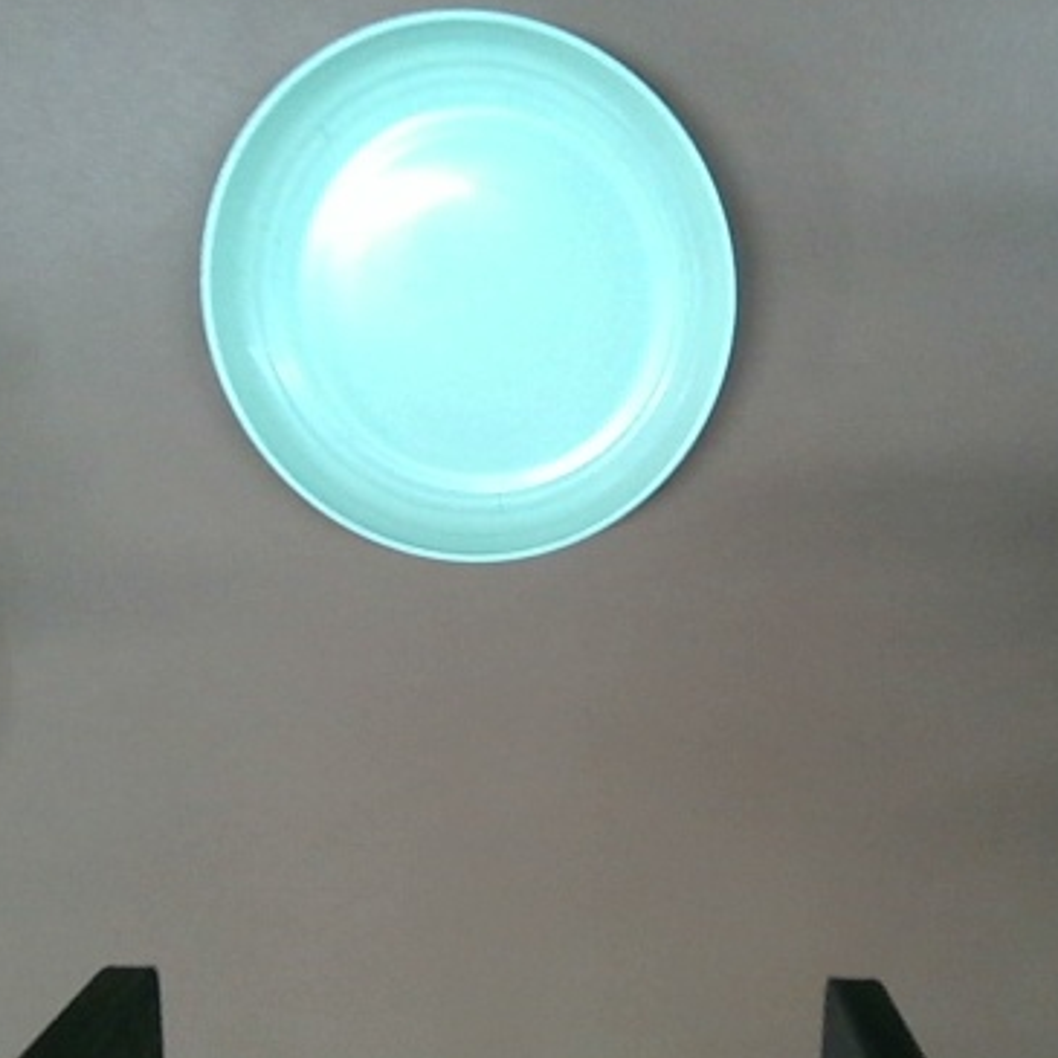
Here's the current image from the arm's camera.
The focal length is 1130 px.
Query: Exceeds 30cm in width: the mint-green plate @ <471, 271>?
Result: No
